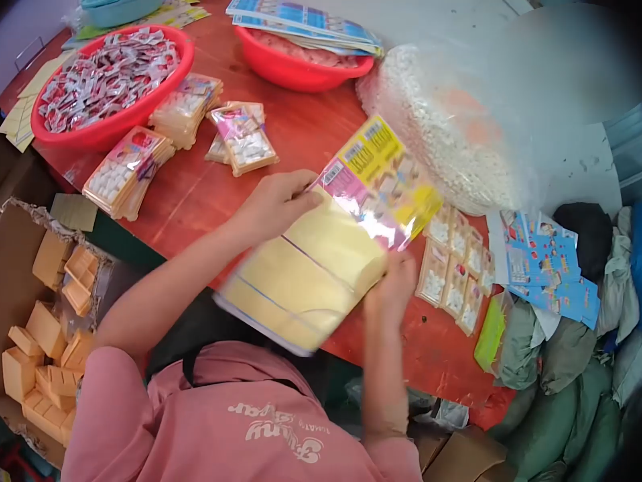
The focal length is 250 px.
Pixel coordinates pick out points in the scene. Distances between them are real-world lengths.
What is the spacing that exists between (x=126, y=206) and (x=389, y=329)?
1.348ft

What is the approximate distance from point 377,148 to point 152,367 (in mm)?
503

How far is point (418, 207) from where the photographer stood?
1.139ft

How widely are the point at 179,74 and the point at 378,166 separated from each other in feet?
1.057

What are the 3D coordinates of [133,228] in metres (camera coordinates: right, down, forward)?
(-0.280, -0.023, 0.292)

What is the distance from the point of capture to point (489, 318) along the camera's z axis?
0.553m

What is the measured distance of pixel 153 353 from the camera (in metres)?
0.317

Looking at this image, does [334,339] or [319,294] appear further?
[334,339]

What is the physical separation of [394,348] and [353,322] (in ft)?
0.304

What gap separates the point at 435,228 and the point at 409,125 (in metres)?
0.237

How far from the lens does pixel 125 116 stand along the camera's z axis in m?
0.226

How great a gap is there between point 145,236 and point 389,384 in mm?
424

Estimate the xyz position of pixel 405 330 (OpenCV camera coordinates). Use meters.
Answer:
(0.172, 0.173, 0.445)

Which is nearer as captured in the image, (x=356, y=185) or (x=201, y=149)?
(x=356, y=185)

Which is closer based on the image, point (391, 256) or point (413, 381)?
point (391, 256)

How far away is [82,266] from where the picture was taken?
1.057 ft

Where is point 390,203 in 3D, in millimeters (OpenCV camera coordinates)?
(99, -54, 336)

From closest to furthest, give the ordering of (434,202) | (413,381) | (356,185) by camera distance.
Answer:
(356,185) < (434,202) < (413,381)

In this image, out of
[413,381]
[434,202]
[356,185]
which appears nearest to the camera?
[356,185]

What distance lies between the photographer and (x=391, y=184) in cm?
32.9

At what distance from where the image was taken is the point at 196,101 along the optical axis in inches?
11.85

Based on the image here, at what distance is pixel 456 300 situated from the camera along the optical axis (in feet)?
1.647

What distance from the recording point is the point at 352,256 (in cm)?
34.1
